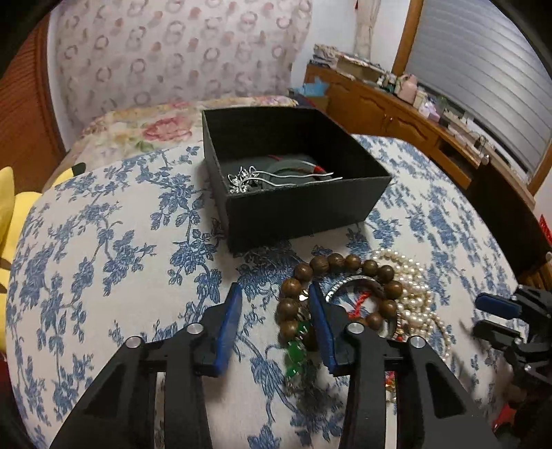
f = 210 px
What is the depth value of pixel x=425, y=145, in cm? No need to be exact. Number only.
98
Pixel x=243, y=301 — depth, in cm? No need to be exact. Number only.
13
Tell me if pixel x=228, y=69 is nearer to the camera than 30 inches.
No.
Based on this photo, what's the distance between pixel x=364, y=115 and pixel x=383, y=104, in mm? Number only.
198
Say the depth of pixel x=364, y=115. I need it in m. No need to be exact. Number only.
1.32
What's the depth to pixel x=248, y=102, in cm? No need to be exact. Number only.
109
